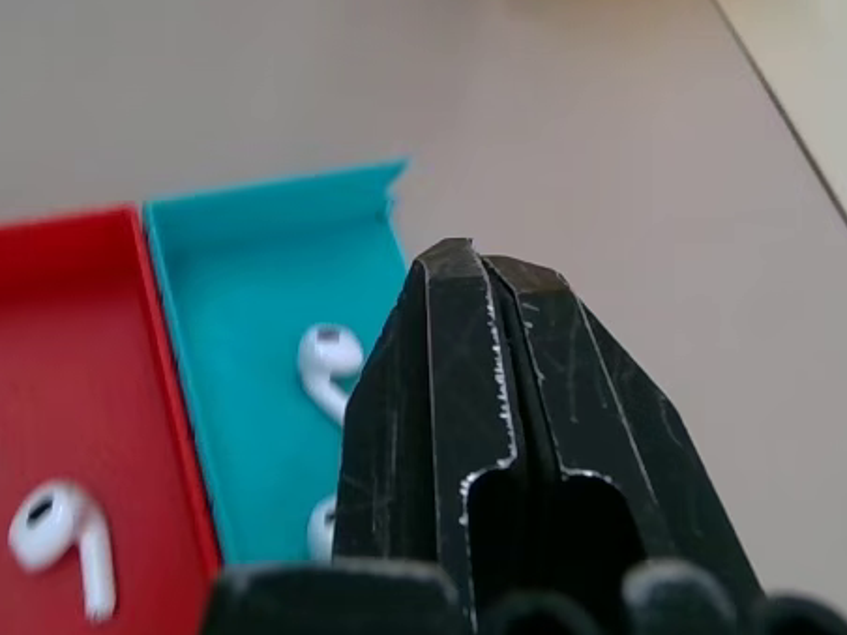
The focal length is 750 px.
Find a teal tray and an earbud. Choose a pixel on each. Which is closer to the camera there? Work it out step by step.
Teal tray: at (261, 263), depth ≈ 21.0 cm
Earbud: at (57, 519), depth ≈ 16.3 cm
Depths: 16.3 < 21.0
Closer: earbud
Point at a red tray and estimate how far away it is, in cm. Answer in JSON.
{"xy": [19, 332], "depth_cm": 18.5}
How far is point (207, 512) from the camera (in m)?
0.162
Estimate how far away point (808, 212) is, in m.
0.294
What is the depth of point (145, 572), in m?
0.170
